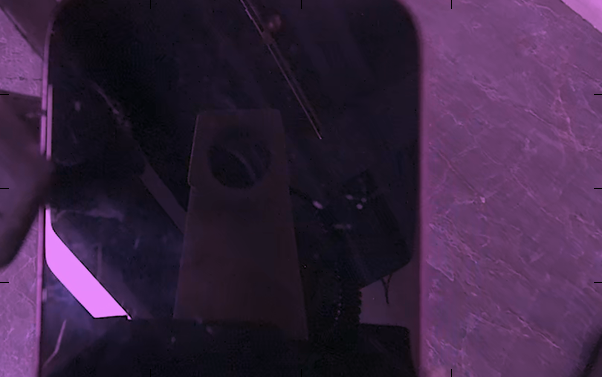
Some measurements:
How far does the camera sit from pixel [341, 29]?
3.8 inches

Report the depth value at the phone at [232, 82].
3.7 inches

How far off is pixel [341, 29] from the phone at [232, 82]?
0.9 inches

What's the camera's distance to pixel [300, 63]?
3.8 inches

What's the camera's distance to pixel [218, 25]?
3.6 inches

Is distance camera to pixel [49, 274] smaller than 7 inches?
yes

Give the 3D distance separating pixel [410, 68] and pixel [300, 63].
0.8 inches

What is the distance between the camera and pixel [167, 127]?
3.7 inches

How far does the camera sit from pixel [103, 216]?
3.5 inches

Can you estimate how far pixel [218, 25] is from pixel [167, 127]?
0.8 inches

